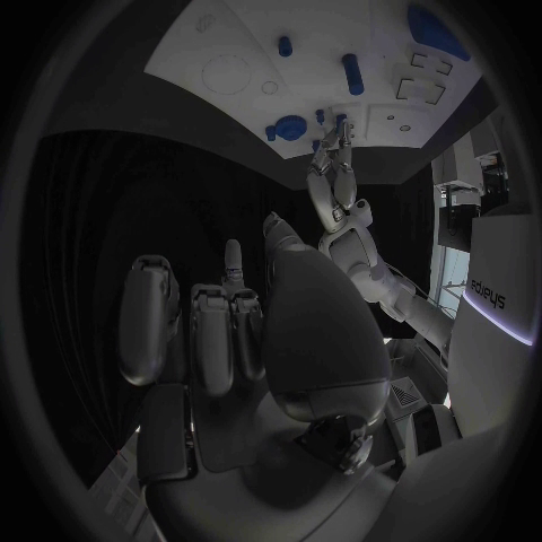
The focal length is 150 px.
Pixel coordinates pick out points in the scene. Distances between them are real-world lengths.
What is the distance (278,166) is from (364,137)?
0.294 meters

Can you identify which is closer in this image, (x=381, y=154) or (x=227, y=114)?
(x=227, y=114)

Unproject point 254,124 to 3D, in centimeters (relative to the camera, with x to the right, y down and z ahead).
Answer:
(-2.6, -22.4, 23.9)

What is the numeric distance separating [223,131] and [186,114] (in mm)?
88

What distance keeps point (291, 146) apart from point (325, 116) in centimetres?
13.2

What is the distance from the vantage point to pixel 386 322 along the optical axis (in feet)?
3.443

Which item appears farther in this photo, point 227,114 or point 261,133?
point 261,133

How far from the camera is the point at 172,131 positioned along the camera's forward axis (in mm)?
209

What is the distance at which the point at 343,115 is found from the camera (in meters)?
0.189

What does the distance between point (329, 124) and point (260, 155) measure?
0.211m

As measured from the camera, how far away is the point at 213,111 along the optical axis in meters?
0.191

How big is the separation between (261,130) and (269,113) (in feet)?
0.171

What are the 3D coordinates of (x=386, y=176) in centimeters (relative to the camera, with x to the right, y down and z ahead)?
(49.3, -31.2, 46.7)

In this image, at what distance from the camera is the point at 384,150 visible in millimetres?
288

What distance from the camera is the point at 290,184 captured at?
0.703 m

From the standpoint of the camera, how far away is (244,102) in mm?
177

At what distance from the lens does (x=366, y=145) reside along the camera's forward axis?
0.915ft

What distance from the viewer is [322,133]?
0.270 m

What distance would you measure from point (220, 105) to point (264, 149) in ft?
0.640

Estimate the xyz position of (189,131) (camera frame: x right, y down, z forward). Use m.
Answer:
(-0.156, -0.220, 0.226)
